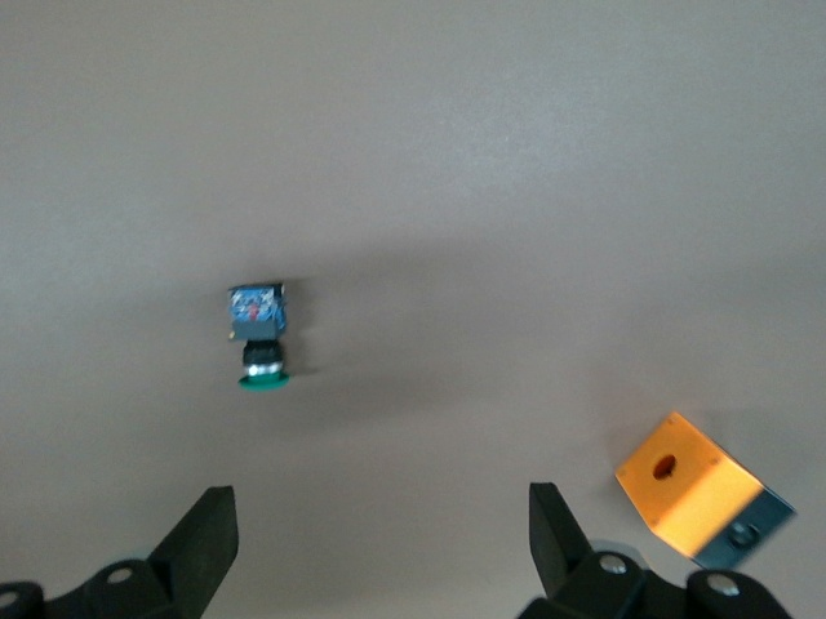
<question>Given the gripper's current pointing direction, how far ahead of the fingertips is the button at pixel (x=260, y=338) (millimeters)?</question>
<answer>215</answer>
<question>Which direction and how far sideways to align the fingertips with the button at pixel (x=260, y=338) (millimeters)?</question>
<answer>104 to the left</answer>
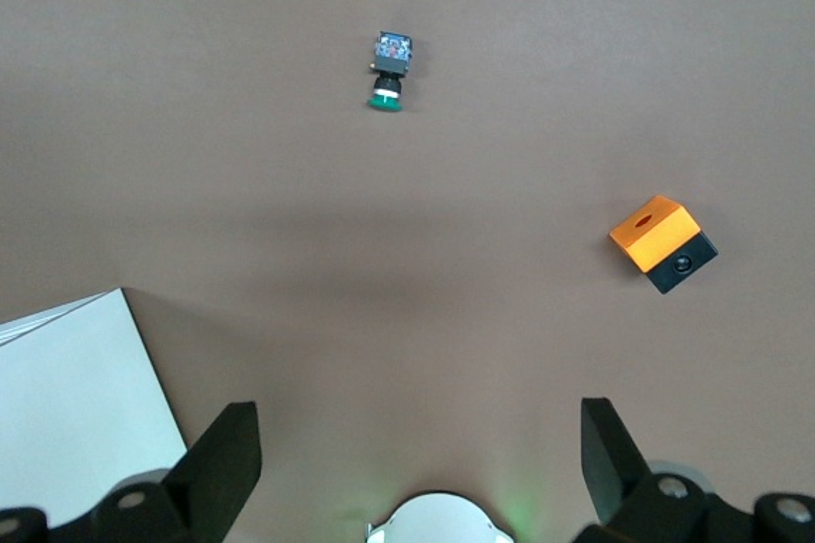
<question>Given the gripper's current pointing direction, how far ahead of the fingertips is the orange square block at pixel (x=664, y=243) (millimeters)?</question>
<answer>386</answer>
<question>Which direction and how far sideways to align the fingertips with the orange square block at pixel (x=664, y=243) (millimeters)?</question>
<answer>223 to the right</answer>
